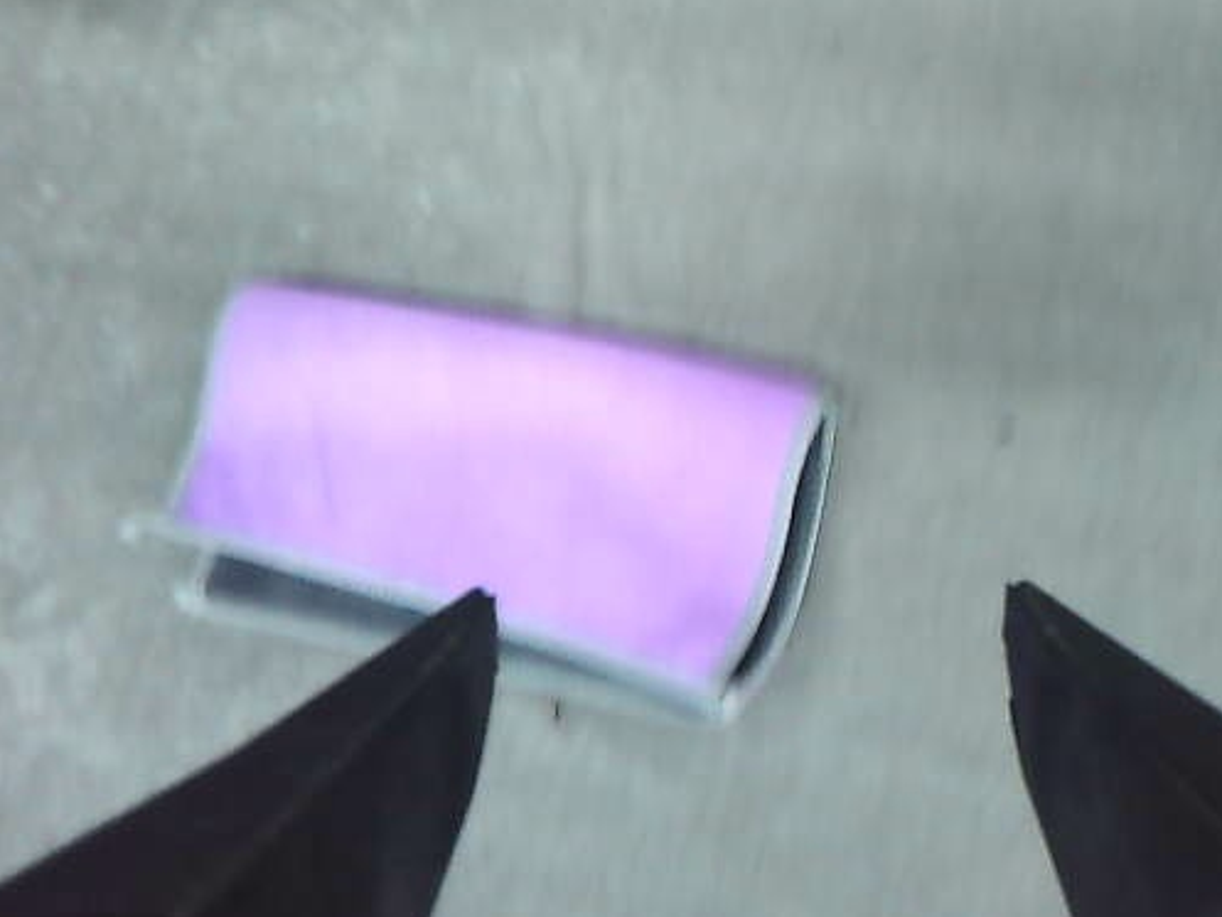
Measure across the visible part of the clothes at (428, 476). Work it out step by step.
Real size ≈ 23.8 cm
Opposite edges: (195, 425), (812, 561)
Size in the image = sqrt((812 - 195)^2 + (561 - 425)^2) = 632 px
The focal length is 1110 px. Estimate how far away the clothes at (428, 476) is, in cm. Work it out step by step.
Distance = focal length * real size / size in the image = 1110 * 23.8 / 632 = 41.8 cm
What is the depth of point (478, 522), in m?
0.40
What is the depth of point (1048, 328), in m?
0.39
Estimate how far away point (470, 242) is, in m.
0.44
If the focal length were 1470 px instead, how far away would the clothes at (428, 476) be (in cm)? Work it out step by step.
Distance = focal length * real size / size in the image = 1470 * 23.8 / 632 = 55.4 cm
